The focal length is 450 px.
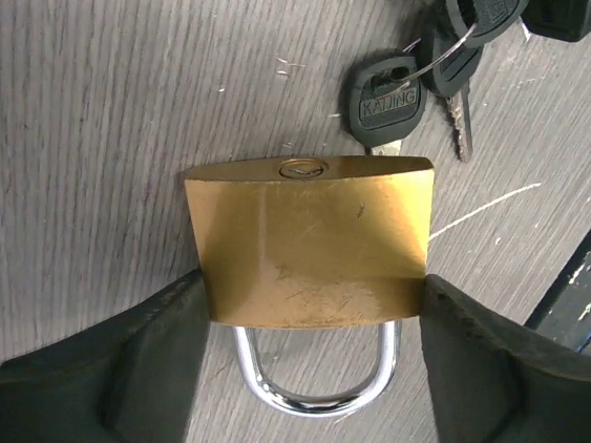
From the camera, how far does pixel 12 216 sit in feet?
0.386

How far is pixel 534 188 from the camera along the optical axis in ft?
0.636

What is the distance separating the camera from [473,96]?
6.02 inches

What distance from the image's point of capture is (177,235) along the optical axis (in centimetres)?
13.9

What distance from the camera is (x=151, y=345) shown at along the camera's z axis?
0.281 feet

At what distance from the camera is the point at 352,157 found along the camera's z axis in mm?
137

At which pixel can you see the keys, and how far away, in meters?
[383,99], 0.131 meters

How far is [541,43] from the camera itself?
0.151 m

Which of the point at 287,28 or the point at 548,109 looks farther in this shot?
the point at 548,109

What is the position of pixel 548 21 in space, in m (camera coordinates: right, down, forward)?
(0.073, -0.057, 0.126)

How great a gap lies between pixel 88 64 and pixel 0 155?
30 millimetres

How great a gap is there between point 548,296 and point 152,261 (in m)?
0.228

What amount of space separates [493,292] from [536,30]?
0.137 m

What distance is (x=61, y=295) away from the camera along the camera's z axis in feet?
0.444

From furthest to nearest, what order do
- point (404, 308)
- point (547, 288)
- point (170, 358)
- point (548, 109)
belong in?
point (547, 288) → point (548, 109) → point (404, 308) → point (170, 358)

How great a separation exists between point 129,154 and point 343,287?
67mm

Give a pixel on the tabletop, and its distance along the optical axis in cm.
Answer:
[29, 130], 10.9 cm

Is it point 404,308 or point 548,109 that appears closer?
point 404,308

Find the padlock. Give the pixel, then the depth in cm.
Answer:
[308, 240], 12.1 cm

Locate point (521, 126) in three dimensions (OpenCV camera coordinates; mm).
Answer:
(86, -36, 169)
